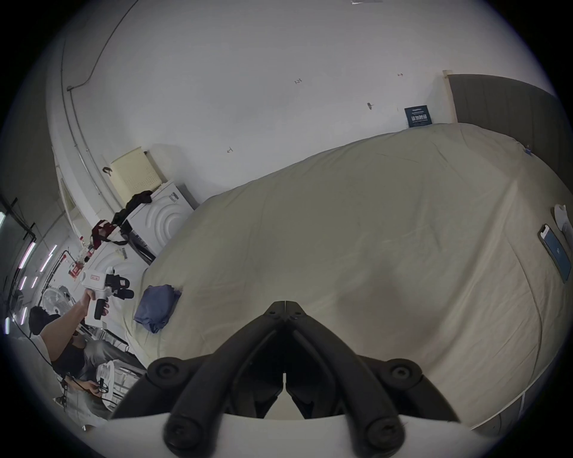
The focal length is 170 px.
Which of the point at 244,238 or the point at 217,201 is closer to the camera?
the point at 244,238

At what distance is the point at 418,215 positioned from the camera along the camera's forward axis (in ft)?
0.915

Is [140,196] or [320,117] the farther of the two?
[140,196]

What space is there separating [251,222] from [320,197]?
25.1 cm

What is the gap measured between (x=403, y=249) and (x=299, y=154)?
0.946 m

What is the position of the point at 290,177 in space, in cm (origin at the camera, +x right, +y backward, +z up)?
(1.8, -77.8, 24.6)

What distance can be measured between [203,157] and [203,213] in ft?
1.651

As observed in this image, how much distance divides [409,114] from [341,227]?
981mm

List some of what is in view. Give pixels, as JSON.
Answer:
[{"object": "phone", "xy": [557, 253]}, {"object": "dark cloth", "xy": [136, 199]}]

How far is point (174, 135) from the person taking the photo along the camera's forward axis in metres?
1.052

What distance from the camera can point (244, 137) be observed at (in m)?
1.017

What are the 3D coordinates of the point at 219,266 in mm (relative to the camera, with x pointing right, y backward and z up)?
(-197, -466, -107)

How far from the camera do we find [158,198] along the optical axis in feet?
3.472

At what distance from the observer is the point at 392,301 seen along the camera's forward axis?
19.9 centimetres

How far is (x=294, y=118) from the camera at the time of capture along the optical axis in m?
0.885

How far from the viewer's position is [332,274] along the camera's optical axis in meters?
0.286

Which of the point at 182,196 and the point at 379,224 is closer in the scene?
the point at 379,224

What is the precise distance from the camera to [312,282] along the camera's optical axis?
292 mm
